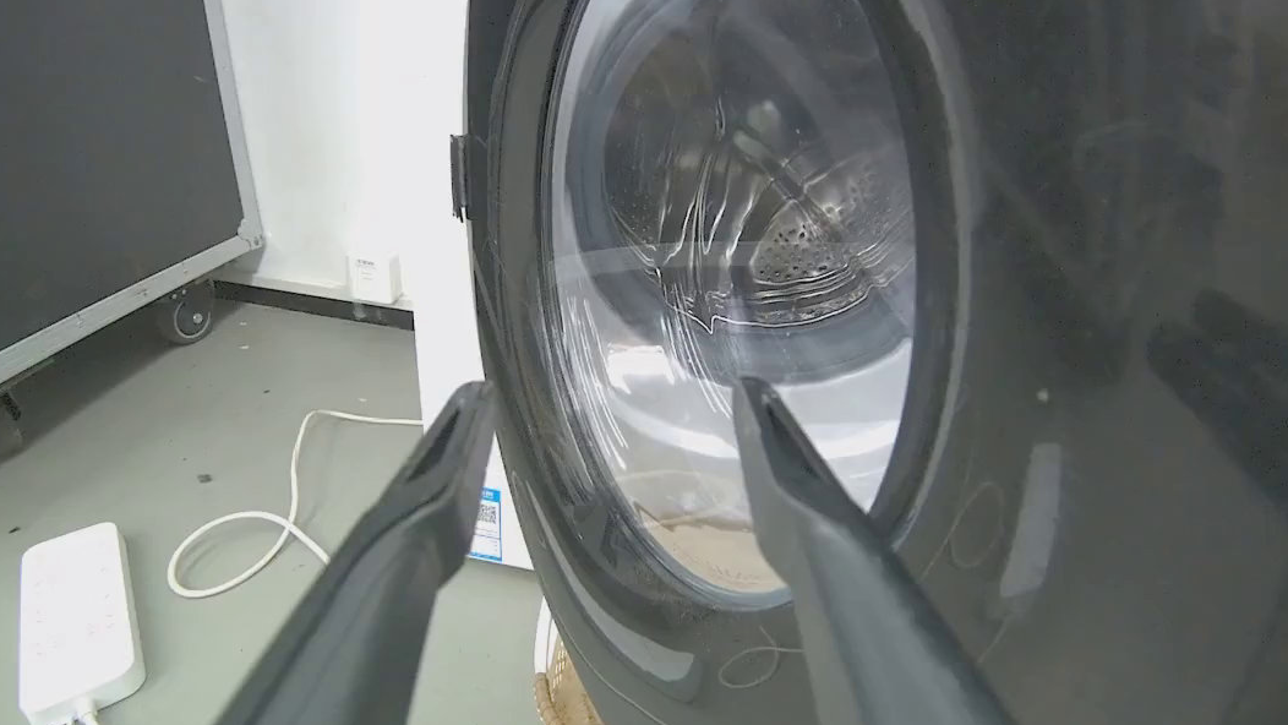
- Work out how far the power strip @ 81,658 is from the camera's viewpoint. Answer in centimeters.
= 55.3
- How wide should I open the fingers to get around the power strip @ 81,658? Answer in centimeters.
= 11.2
